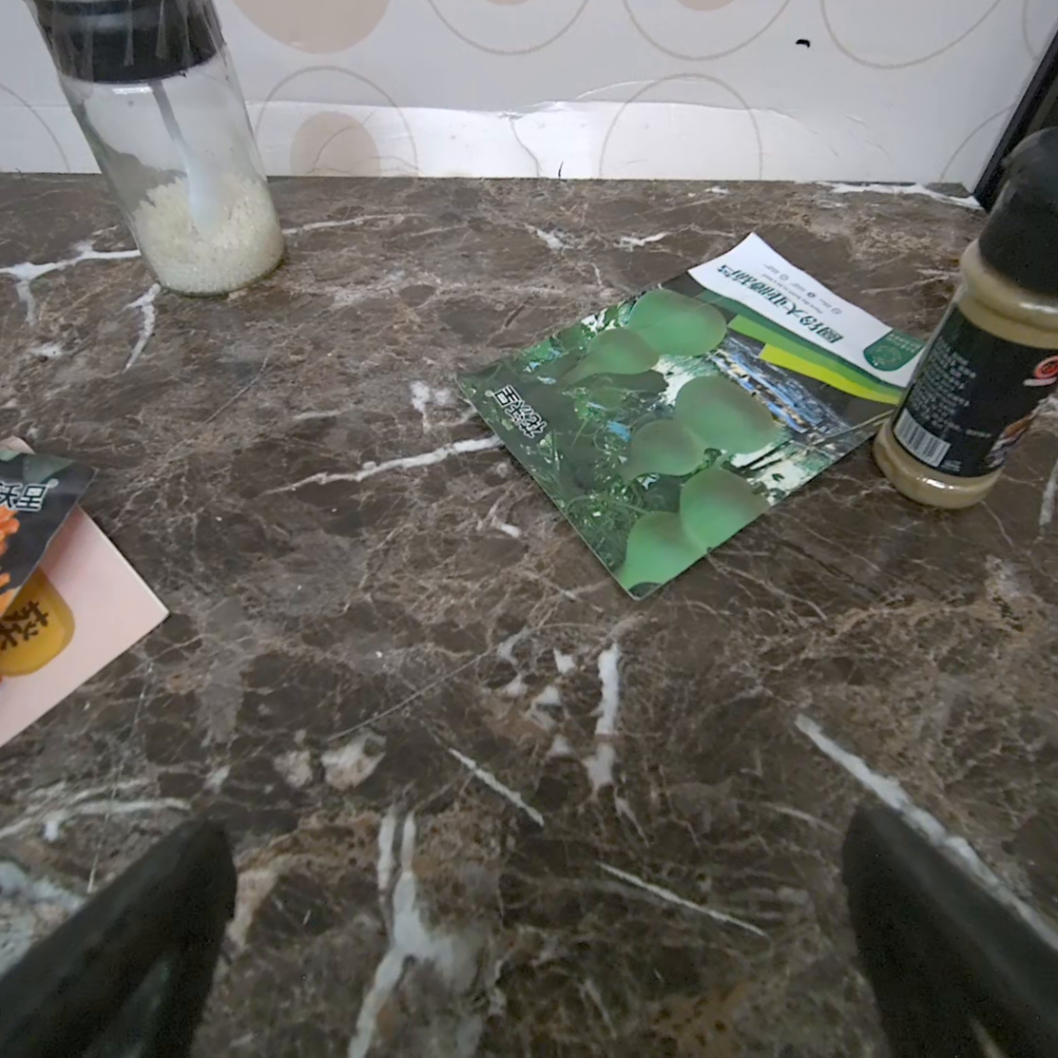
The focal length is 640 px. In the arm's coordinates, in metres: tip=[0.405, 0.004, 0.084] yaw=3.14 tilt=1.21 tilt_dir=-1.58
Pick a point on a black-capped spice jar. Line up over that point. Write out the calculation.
Black-capped spice jar: pixel (1009, 341)
Going straight down, the gripper lands at: (534, 940)
Offset right in the image ≈ 0.132 m
Offset up in the image ≈ 0.122 m
Image right, in the arm's axes = (cos(yaw), sin(yaw)) = (cos(3.14), sin(3.14)) = (-1.000, 0.002)
Image up, in the arm's axes = (-sin(yaw), cos(yaw)) = (-0.002, -1.000)
Move = offset right × image right + offset up × image up = 0.132 × (-1.000, 0.002) + 0.122 × (-0.002, -1.000) = (-0.132, -0.122) m
Target = tip + move = (0.405, 0.004) + (-0.132, -0.122) = (0.273, -0.118) m
Length of the move = √((-0.132)² + (-0.122)²) = 0.180 m
Lined up before the move (within 0.02 m)? 0.180 ≥ 0.02, so no
